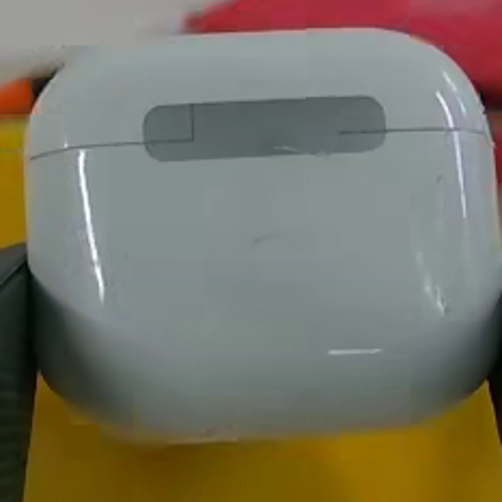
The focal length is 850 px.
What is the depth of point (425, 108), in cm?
9.2
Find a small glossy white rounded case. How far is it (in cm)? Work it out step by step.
Location: (261, 216)
Opposite edges: (28, 247), (497, 223)
Span in pixels = sqrt((497 - 28)^2 + (247 - 223)^2) = 470 px
True span ≈ 5.0 cm
Distance from the camera = focal length * true span / span in pixels = 850 * 5.0 / 470 = 9.0 cm
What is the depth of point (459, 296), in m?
0.088
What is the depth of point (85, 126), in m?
0.091
